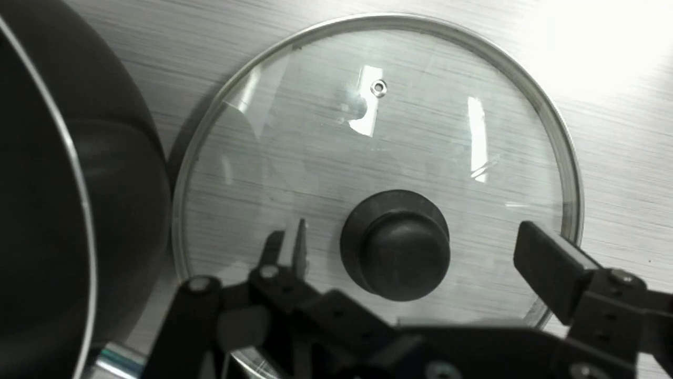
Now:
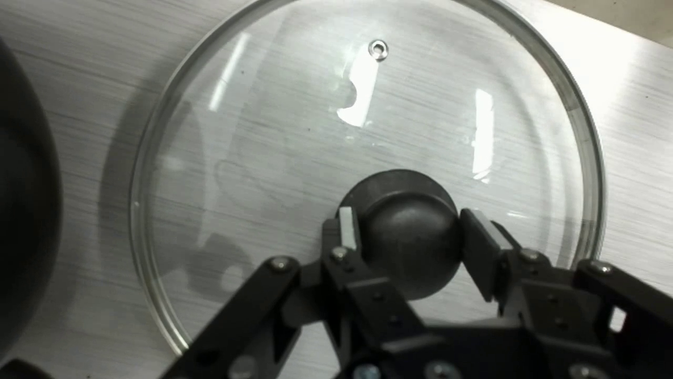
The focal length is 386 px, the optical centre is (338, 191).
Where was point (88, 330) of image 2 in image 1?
hidden
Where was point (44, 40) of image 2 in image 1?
[134, 45]
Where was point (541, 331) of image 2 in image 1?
on the gripper
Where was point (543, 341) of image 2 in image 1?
on the gripper
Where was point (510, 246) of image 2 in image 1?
on the gripper
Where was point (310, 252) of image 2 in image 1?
hidden
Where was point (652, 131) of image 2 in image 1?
out of view
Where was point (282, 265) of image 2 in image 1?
on the gripper
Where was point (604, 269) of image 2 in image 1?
on the gripper
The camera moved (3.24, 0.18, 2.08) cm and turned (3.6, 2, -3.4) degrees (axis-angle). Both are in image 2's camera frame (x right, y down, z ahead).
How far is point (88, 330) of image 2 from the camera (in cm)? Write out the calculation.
Same point in image 1: hidden, so can't triangulate
Estimated depth: about 21.7 cm
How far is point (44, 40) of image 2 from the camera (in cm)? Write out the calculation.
Same point in image 1: (134, 45)
Lens distortion: small
Without the rotation = (134, 45) rotated by (-3.6, -2, 3.4) degrees = (130, 58)
Disparity in x = 130 - 44 = 86 px
Pixels from centre = 130 - 338 = -208 px
Depth = (focal length * move right - pixels from centre * move ahead) / disparity = (386 * 3.24 - (-208) * 2.08) / 86 = (1250.64 - (-432.64)) / 86 = 1683.28 / 86 = 19.6 cm
